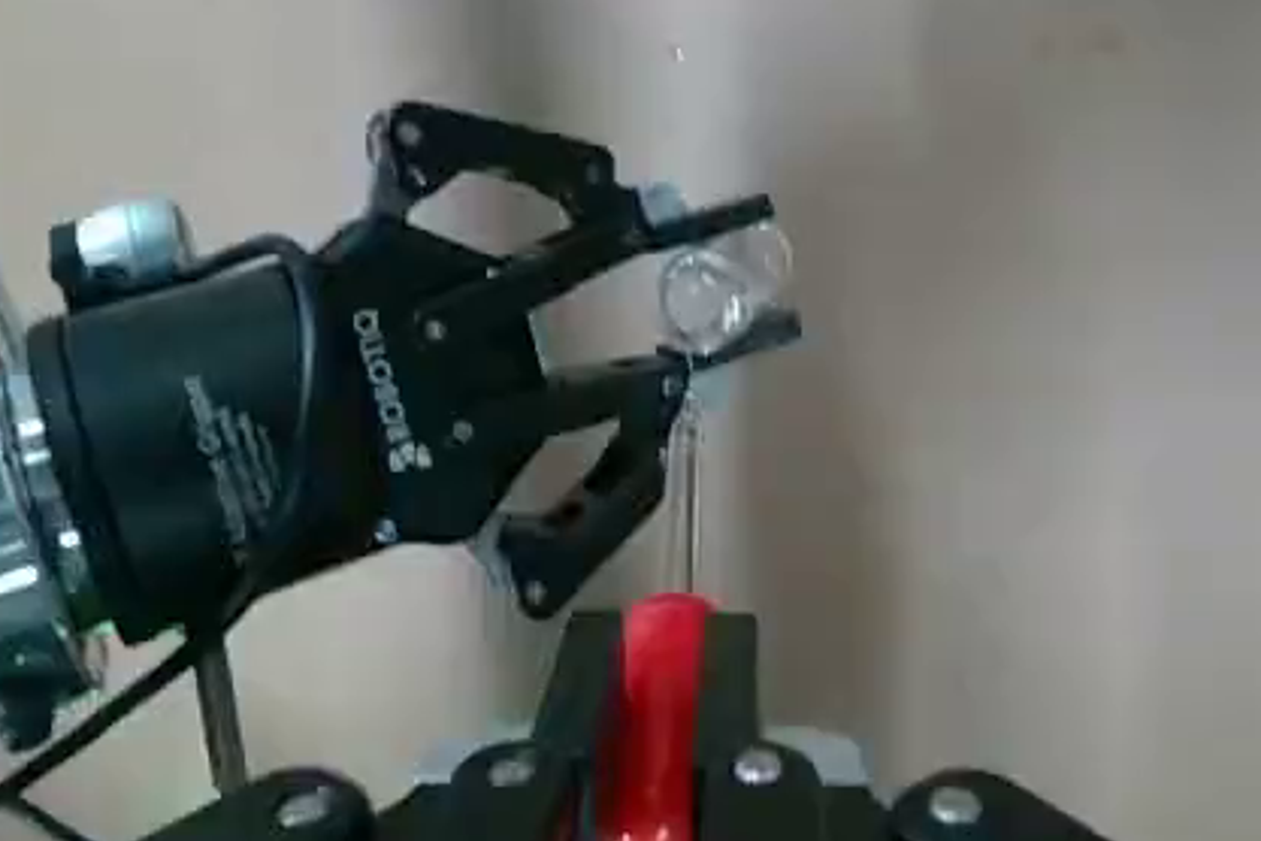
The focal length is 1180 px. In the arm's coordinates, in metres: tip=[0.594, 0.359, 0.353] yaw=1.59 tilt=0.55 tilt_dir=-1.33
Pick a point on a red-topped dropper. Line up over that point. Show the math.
Red-topped dropper: at (654, 754)
Spot straight below the gripper: (1185, 217)
Offset right in the picture: about 0.011 m (measured in the arm's xy plane; from this camera angle, the point appears left of the landing spot)
Offset up in the picture: about 0.004 m
Picture right, in the arm's axes = (cos(yaw), sin(yaw)) = (cos(1.59), sin(1.59)) = (-0.019, 1.000)
Picture up, in the arm's axes = (-sin(yaw), cos(yaw)) = (-1.000, -0.019)
Move = offset right * picture right + offset up * picture up = 0.011 * (-0.019, 1.000) + 0.004 * (-1.000, -0.019) = (-0.004, 0.011) m
New position = tip + move = (0.594, 0.359) + (-0.004, 0.011) = (0.590, 0.370) m
Length of the move = sqrt((-0.004)^2 + 0.011^2) = 0.012 m
Lined up already (within 0.02 m)? 0.012 < 0.02, so yes
